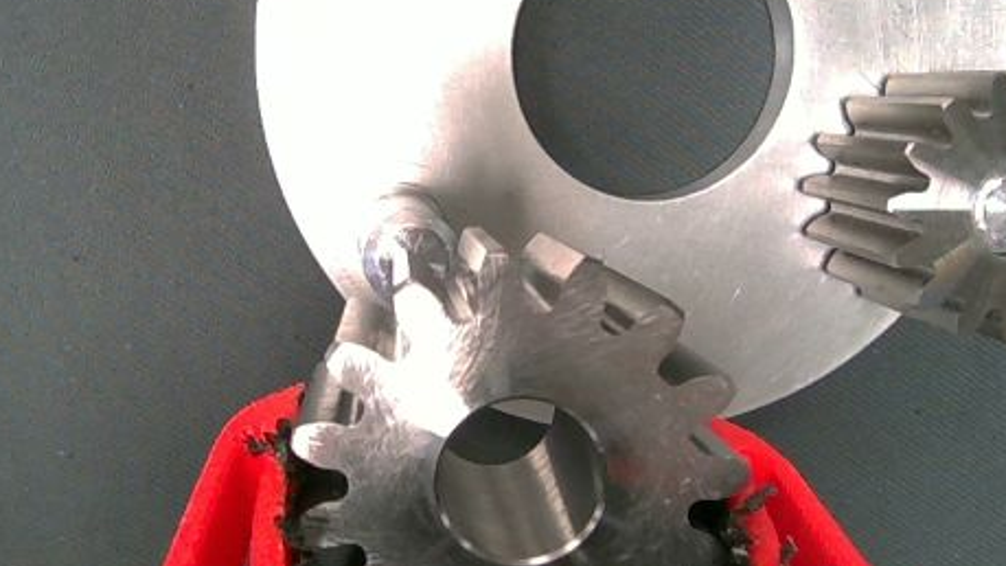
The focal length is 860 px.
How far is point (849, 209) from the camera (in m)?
0.15
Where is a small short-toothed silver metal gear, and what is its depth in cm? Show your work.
Position in the image: (958, 191)
Edges: (951, 75), (951, 327)
Size in pixels = 327 - 75 = 252 px
Actual size: about 4.1 cm
Distance from the camera = focal length * actual size / size in pixels = 860 * 4.1 / 252 = 14.0 cm
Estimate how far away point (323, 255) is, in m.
0.15
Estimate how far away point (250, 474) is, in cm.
7.9
